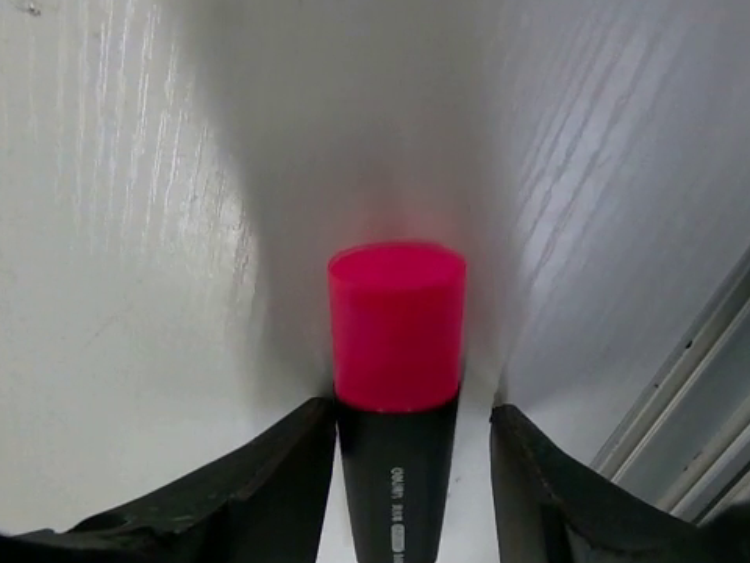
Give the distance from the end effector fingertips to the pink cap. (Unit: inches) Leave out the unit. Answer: 1.8
